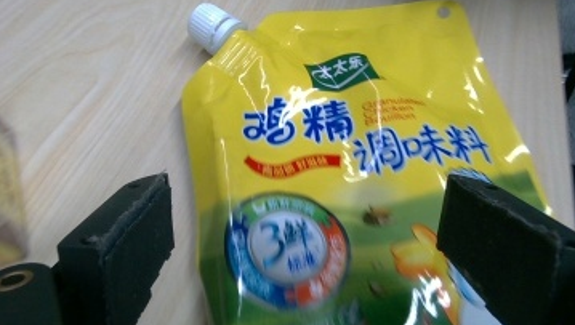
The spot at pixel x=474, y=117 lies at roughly 16.3 centimetres from the camera.
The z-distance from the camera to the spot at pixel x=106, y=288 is 6.0 centimetres.
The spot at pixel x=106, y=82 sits 16.4 centimetres from the camera.
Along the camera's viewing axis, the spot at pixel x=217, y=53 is 15.4 centimetres out.
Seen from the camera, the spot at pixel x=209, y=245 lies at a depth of 12.1 centimetres.
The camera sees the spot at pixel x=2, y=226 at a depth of 10.9 centimetres.
